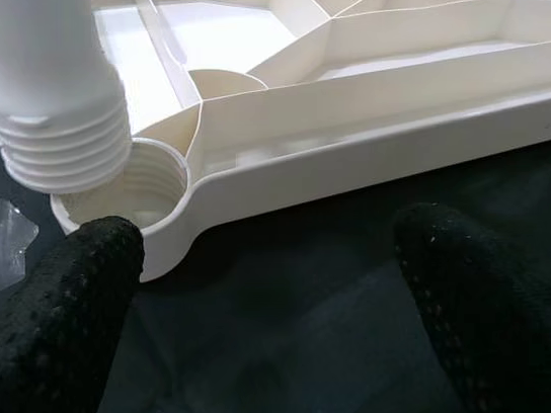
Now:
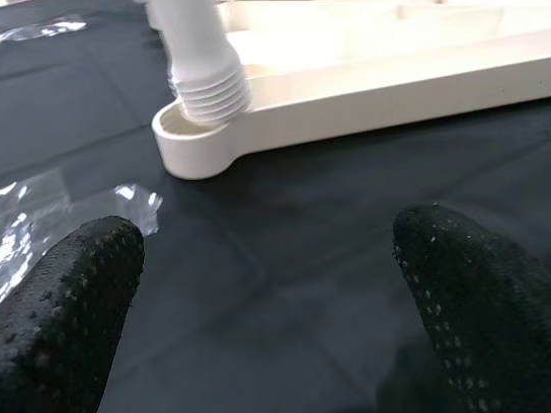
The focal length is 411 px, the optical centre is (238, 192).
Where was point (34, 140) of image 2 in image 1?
out of view
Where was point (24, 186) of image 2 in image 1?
out of view
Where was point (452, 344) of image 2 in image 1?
on the gripper
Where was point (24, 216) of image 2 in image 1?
out of view
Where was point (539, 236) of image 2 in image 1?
hidden
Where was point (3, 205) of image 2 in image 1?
out of view
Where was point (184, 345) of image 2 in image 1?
out of view
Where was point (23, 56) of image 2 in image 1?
out of view
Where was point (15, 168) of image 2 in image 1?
out of view
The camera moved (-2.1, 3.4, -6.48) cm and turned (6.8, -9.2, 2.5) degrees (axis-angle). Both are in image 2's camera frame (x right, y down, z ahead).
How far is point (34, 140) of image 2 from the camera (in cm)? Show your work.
Match in image 1: out of view, so can't triangulate
Depth ≈ 32.8 cm
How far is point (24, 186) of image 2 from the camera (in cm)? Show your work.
Match in image 1: out of view, so can't triangulate
Depth ≈ 28.3 cm
